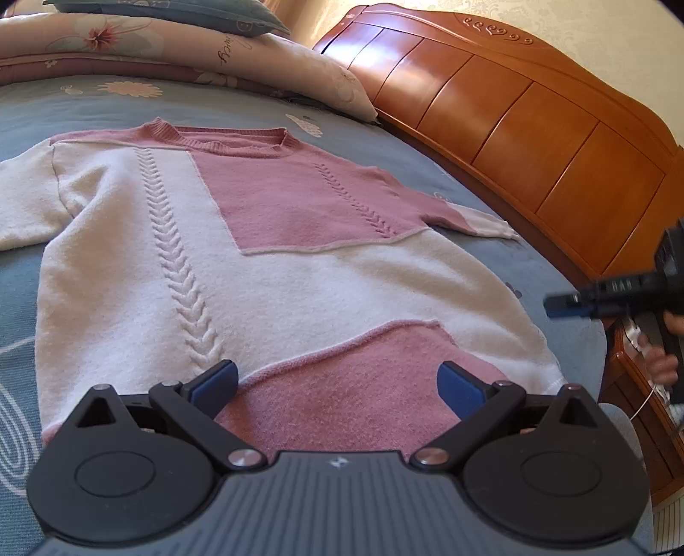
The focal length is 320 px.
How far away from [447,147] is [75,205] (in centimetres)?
103.0

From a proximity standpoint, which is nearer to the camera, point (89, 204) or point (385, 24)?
point (89, 204)

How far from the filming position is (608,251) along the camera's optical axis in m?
0.615

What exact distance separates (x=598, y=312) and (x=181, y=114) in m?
0.635

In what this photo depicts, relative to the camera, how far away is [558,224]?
2.342 ft

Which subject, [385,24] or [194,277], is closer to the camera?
[194,277]

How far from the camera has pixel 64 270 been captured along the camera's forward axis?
0.415ft

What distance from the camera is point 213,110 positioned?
48.2 centimetres

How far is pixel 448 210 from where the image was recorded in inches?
22.26

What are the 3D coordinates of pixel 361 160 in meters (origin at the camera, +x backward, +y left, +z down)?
(-0.577, -0.043, -0.247)

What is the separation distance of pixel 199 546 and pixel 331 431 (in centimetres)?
11.9

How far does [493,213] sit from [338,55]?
111.0cm

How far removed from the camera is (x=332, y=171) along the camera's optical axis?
44.2 centimetres

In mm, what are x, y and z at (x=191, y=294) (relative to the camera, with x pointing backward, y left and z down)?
(-174, 86, 3)

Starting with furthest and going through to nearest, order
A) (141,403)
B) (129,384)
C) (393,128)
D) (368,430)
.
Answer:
(393,128), (368,430), (129,384), (141,403)

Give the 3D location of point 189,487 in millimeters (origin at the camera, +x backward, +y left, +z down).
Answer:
(-47, 28, 37)

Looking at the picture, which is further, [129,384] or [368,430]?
[368,430]

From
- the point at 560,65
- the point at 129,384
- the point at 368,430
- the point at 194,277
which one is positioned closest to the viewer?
the point at 129,384

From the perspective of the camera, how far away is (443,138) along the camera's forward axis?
3.088ft

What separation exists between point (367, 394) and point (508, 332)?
0.566 ft

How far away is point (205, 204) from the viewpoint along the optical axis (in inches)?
9.93

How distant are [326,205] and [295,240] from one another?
9.5 cm

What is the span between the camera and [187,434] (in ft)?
0.212
